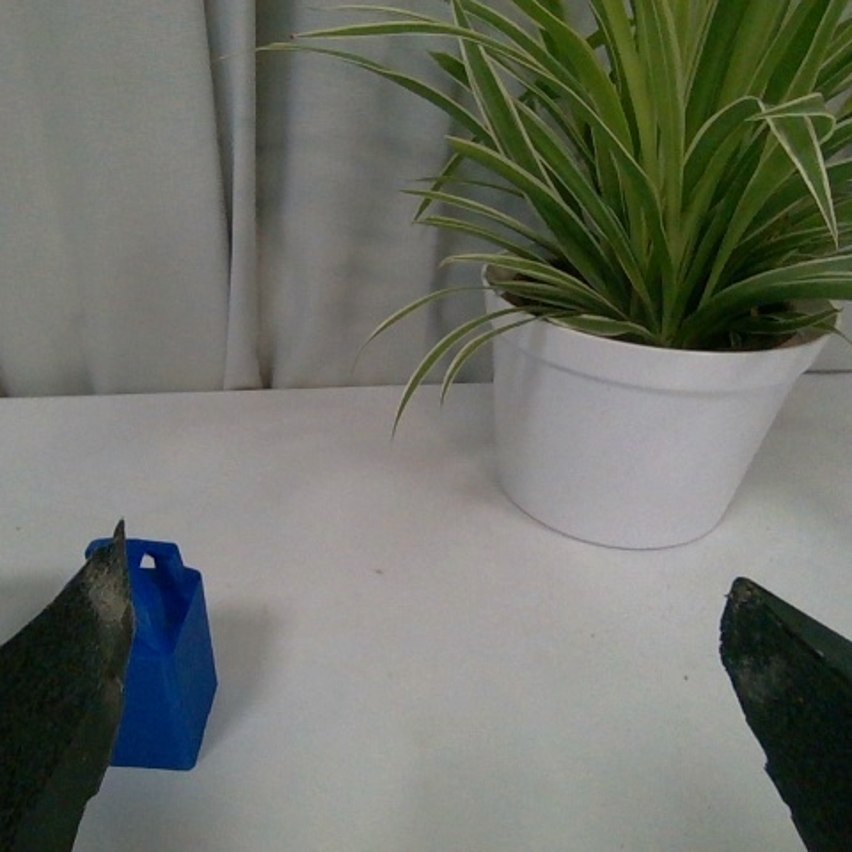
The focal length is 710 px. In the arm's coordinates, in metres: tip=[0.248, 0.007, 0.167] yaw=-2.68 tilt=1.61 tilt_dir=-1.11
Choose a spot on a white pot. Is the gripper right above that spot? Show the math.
White pot: at (638, 421)
Spot straight below the gripper: below the image
Gap right in the image ≈ 0.128 m
Gap up in the image ≈ 0.233 m
Image right, in the arm's axes = (cos(yaw), sin(yaw)) = (cos(-2.68), sin(-2.68)) = (-0.895, -0.445)
Image up, in the arm's axes = (-sin(yaw), cos(yaw)) = (0.445, -0.895)
Move = gap right × image right + gap up × image up = 0.128 × (-0.895, -0.445) + 0.233 × (0.445, -0.895) = (-0.011, -0.265) m
New position = tip + move = (0.248, 0.007) + (-0.011, -0.265) = (0.237, -0.258) m
Length of the move = √((-0.011)² + (-0.265)²) = 0.265 m
Lined up (within 0.02 m)? 0.265 ≥ 0.02, so no
